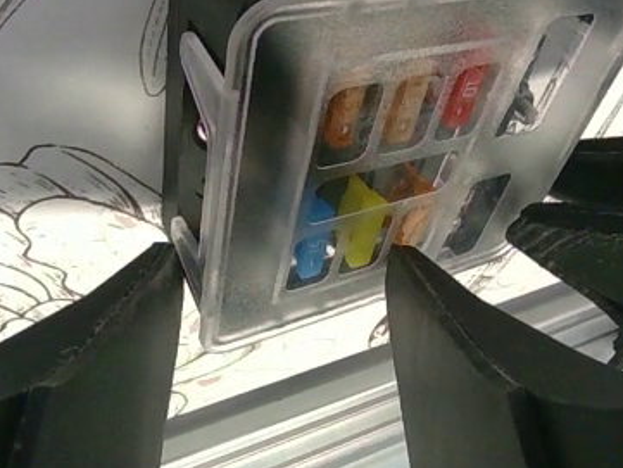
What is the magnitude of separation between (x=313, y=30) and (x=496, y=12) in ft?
0.115

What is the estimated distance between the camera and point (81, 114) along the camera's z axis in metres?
0.132

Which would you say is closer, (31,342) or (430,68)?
(31,342)

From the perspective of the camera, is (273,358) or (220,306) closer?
(220,306)

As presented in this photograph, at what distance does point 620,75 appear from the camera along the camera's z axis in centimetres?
21.0

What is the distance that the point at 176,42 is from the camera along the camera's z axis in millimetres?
122

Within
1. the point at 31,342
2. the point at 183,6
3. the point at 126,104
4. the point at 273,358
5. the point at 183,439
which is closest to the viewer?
the point at 31,342

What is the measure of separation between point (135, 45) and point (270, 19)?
0.152 ft

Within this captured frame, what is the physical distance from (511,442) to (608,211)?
0.332ft

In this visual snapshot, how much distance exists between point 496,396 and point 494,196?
3.62 inches

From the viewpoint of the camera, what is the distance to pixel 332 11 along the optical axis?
9.3 cm

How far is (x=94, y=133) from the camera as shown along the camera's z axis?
0.136 m

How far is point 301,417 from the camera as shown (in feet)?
0.937

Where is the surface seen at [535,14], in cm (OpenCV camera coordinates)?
(3.9, -3.8, 11.5)

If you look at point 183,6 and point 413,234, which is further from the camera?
point 413,234

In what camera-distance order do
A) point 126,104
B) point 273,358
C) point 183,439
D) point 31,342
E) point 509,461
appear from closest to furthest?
point 509,461 < point 31,342 < point 126,104 < point 273,358 < point 183,439

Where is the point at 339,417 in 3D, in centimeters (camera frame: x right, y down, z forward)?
(1.2, 7.9, 30.2)

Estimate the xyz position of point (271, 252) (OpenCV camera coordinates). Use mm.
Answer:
(-7, 3, 127)

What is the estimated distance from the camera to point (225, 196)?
11.1 centimetres

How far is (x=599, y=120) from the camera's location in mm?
224

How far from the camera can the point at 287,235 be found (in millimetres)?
126

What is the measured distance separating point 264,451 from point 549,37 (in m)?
0.221

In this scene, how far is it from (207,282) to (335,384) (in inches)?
6.71
